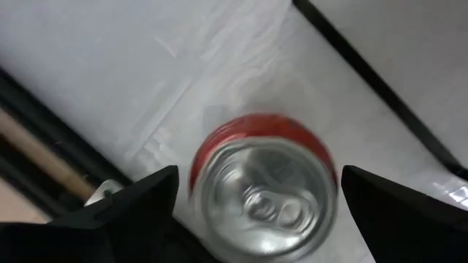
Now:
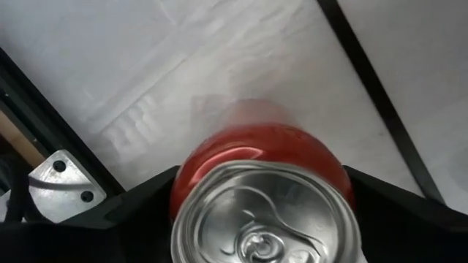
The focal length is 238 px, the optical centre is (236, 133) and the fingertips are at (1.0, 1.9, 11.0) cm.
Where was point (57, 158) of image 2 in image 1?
[105, 188]
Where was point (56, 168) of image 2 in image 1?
[106, 196]
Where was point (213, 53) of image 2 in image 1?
[216, 73]
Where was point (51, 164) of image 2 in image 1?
[101, 193]
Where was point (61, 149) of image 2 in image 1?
[108, 179]
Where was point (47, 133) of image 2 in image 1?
[95, 168]
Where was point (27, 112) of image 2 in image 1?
[75, 153]
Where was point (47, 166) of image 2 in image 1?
[98, 196]
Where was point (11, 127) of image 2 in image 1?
[64, 170]
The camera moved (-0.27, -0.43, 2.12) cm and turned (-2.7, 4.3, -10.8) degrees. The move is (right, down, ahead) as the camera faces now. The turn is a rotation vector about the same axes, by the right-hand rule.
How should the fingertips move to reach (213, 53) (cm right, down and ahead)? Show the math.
In image 1: (216, 73)
Lens distortion: small
With the camera's turn undone = (216, 73) rotated by (2.7, -4.3, 10.8) degrees = (211, 56)
Disparity in y = 56 − 53 = 3 px, too small to triangulate
Depth ≈ 17.2 cm
Right of the camera = (x − centre x) × depth / focal length = (213 − 236) × 17.2 / 238 = -1.7 cm
Down from the camera = (y − centre y) × depth / focal length = (53 − 133) × 17.2 / 238 = -5.8 cm
From the fingertips = (right, down, depth) − fingertips = (-1.7, -5.8, 17.2) − (1.0, 1.9, 11.0) = (-2.7, -7.7, 6.2) cm
Is that point where the fingertips would close? no
